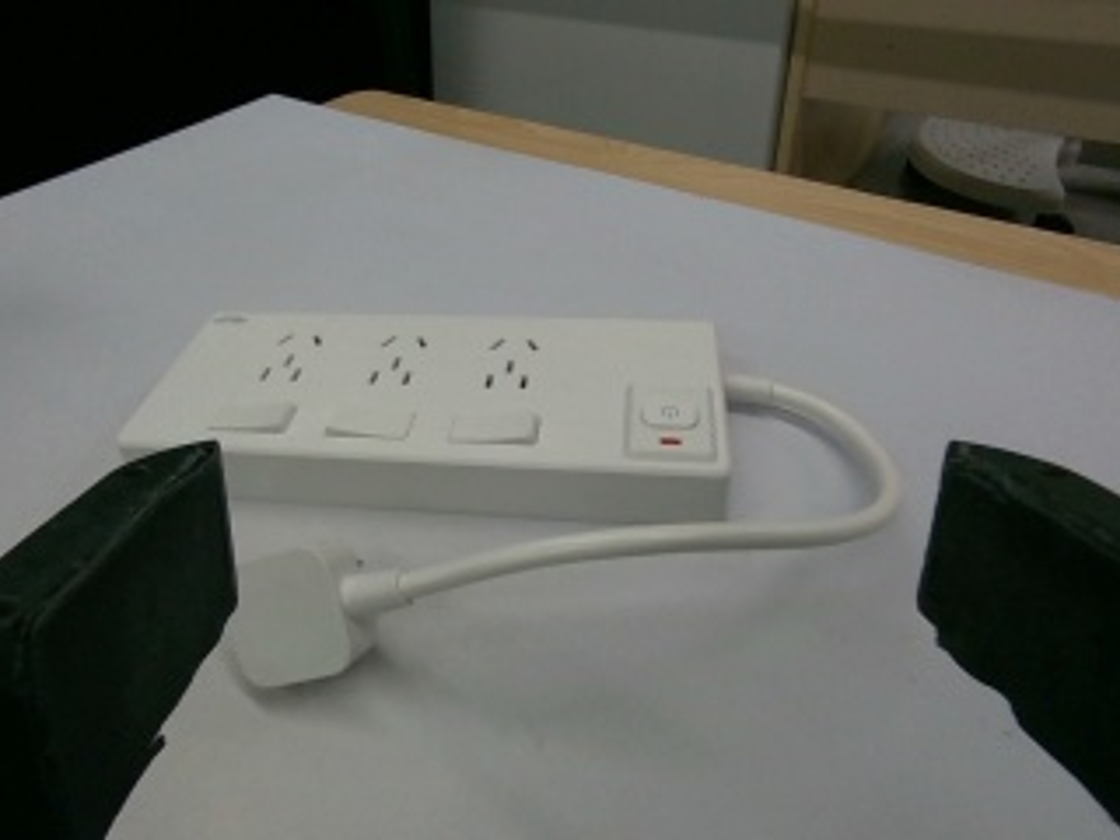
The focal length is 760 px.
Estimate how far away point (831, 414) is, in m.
0.268
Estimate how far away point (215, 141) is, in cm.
57.0
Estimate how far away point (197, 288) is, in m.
0.399
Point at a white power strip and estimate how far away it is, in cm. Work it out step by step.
Location: (474, 414)
Opposite edges: (138, 411), (723, 422)
Apparent size = sqrt((723 - 138)**2 + (422 - 411)**2) = 585 px
Real size ~ 20.9 cm
Distance = focal length * real size / apparent size = 760 * 20.9 / 585 = 27.2 cm
